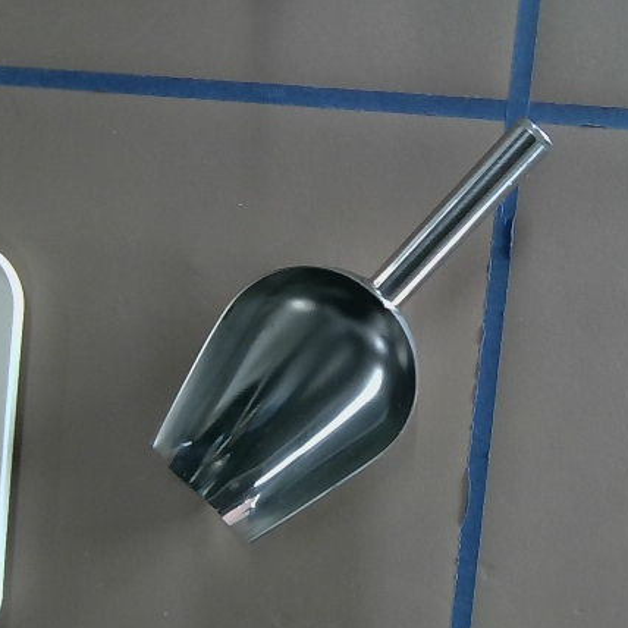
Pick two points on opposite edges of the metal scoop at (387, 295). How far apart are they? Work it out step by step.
True size ≈ 23.4 cm
Edge pixels: (193, 489), (546, 137)
Apparent size = √((546 − 193)² + (489 − 137)²) = 499 px
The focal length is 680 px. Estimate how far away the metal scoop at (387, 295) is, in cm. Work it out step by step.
Depth = focal length × true size ÷ apparent size = 680 × 23.4 ÷ 499 = 31.9 cm
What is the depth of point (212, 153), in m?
0.346
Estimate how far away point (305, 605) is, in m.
0.355
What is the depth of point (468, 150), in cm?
33.3
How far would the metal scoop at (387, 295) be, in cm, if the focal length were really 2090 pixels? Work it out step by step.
Depth = focal length × true size ÷ apparent size = 2090 × 23.4 ÷ 499 = 98.0 cm
